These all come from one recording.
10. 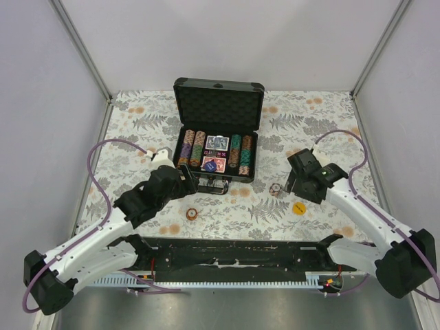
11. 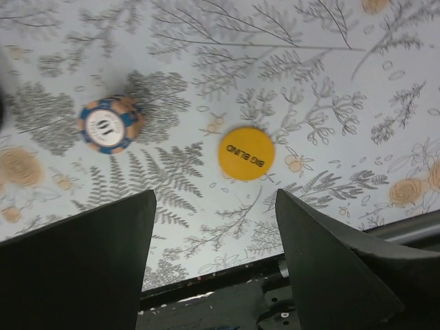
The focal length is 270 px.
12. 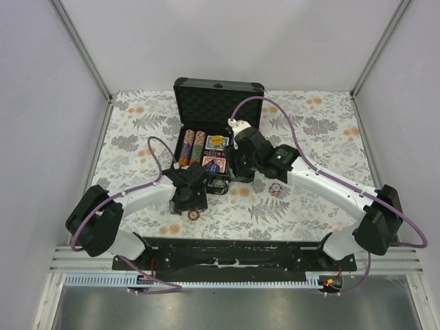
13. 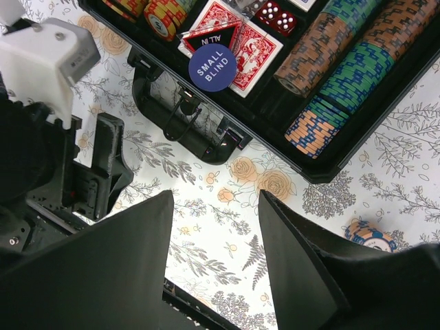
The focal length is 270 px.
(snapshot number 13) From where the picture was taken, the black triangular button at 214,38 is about 27.1 centimeters away.
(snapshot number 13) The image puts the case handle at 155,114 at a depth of 30.6 centimeters.
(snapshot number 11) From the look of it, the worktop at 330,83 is 20.6 centimeters from the camera.
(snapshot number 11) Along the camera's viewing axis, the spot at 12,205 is 26.4 centimeters out.
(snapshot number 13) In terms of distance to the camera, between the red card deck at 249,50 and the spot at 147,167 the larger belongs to the spot at 147,167.
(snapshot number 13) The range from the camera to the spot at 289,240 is 8.7 centimeters.
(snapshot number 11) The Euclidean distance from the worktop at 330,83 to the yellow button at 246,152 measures 8.5 centimeters.
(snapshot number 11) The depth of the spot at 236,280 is 29.3 centimeters.
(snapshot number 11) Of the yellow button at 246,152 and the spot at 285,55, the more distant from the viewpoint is the yellow button at 246,152.
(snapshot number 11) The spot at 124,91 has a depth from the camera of 21.4 centimeters.
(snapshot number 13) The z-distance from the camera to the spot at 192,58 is 26.7 centimeters.
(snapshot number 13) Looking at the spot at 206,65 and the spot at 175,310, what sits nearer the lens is the spot at 206,65.
